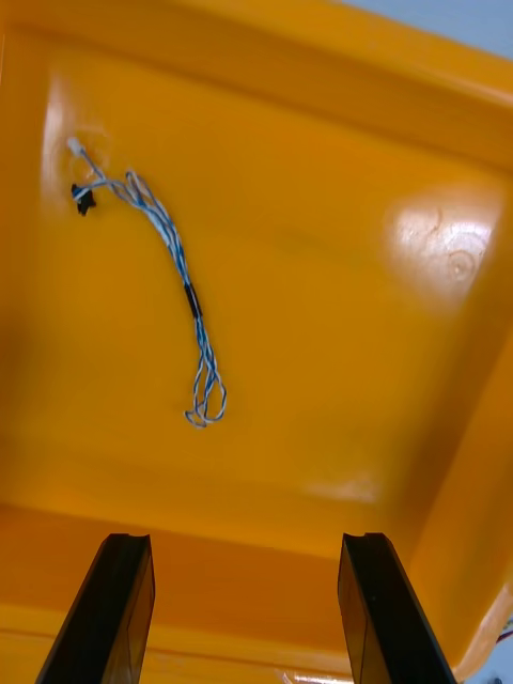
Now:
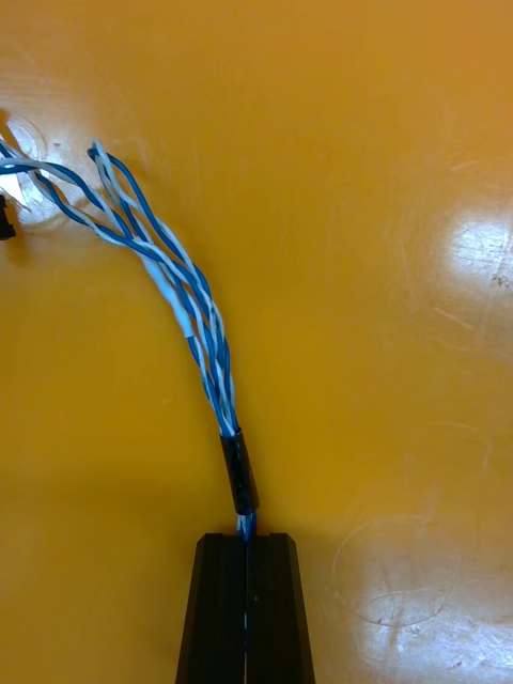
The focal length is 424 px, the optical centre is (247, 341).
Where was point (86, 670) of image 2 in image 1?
[112, 393]
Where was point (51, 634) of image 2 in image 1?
[98, 376]
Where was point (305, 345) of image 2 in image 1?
[210, 253]
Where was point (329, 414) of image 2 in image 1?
[219, 282]
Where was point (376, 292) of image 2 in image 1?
[239, 233]
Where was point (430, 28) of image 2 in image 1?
[260, 132]
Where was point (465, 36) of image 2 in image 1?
[274, 136]
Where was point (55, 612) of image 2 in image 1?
[100, 366]
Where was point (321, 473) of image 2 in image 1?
[215, 307]
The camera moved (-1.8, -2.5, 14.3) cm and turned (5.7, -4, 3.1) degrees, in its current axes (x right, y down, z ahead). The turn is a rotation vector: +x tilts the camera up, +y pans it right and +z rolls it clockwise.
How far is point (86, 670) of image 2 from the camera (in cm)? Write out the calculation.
Same point in image 1: (112, 393)
Lens distortion: too large to triangulate
Estimated depth ≈ 10.8 cm
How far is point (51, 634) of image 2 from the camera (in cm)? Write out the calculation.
Same point in image 1: (98, 376)
Lens distortion: small
Corrected for the turn = (98, 376) rotated by (-5.7, 4, -3.1) degrees = (132, 425)
Disparity in y = 425 − 634 = -209 px
Pixels from centre = 425 − 341 = 84 px
Depth = (focal length × move down − pixels from centre × move ahead) ÷ disparity = (424 × (-2.5) − 84 × 14.3) ÷ (-209) = (-1060 − 1201.2) ÷ (-209) = -2261.2 ÷ (-209) = 10.8 cm
